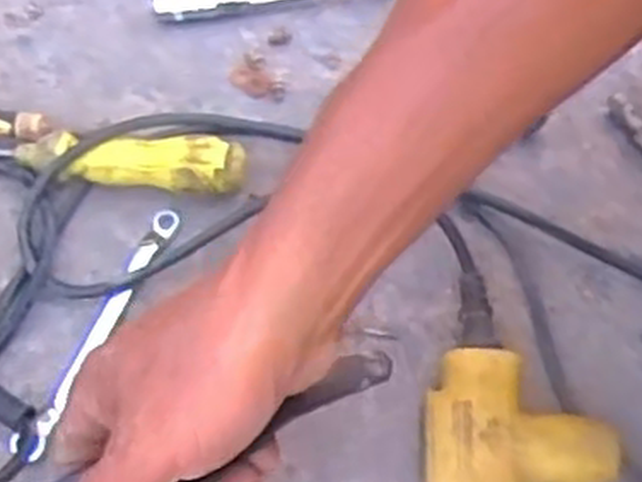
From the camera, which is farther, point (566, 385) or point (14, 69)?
point (14, 69)

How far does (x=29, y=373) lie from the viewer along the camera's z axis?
0.505 metres

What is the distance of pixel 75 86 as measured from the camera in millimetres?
577

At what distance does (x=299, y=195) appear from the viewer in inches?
13.78

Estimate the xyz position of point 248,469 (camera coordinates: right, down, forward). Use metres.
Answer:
(-0.027, 0.087, 0.401)

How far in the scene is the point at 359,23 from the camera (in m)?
0.601

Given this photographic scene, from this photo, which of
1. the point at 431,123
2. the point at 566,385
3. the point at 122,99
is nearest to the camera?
the point at 431,123

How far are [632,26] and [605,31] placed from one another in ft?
0.039

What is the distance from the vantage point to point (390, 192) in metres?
0.353

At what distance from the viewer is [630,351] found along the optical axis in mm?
505

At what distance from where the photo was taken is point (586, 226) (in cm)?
53.8

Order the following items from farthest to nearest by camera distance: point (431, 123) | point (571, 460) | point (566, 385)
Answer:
1. point (566, 385)
2. point (571, 460)
3. point (431, 123)

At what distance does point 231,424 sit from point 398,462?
0.145m

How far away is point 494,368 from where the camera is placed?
0.467 metres

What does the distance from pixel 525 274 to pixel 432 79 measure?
0.210m

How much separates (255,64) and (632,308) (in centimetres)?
25.2

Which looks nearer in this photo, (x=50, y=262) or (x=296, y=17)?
(x=50, y=262)

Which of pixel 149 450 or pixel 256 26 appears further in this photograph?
pixel 256 26

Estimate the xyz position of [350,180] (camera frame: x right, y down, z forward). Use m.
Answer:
(0.010, -0.021, 0.349)

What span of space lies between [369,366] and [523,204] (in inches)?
6.01

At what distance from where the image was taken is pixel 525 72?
345mm

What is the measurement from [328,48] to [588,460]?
28.0cm

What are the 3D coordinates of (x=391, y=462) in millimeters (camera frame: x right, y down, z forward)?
(34, 104, 489)
